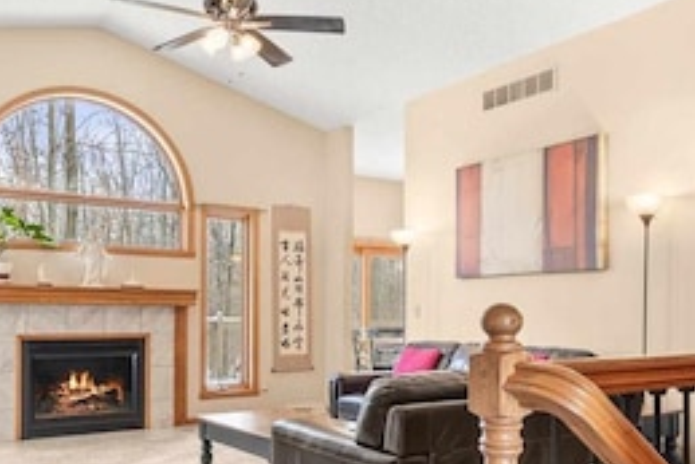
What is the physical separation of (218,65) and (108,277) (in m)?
2.21

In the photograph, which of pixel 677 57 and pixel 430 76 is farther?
pixel 430 76

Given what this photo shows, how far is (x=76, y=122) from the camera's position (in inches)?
309

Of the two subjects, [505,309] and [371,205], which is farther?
[371,205]

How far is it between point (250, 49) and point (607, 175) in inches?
99.3

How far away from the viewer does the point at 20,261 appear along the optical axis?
7428 millimetres

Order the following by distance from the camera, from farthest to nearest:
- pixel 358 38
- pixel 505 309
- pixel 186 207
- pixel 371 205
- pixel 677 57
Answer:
pixel 371 205 → pixel 186 207 → pixel 358 38 → pixel 677 57 → pixel 505 309

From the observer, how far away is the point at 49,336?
735 cm

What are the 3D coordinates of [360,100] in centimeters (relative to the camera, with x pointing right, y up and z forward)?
(17, 123, 802)

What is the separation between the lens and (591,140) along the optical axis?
5.59 metres

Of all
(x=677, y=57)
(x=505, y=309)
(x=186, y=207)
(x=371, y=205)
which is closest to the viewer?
(x=505, y=309)

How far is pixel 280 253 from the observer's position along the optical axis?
338 inches

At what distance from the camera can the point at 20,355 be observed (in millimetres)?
7232

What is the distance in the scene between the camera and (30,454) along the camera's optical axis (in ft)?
21.0

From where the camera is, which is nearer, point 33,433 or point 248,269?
point 33,433

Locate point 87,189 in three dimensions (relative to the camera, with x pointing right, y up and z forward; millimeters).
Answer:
(-2307, 351, 7814)

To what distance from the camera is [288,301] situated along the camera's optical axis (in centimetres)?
859

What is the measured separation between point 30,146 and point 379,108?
314 centimetres

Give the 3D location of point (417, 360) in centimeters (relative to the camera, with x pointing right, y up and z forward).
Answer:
(55, -100, 623)

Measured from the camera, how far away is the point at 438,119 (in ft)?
24.1

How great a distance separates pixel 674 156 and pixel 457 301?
2.47 meters

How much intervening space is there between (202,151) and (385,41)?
2.48 m

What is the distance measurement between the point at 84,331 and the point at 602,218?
463 centimetres
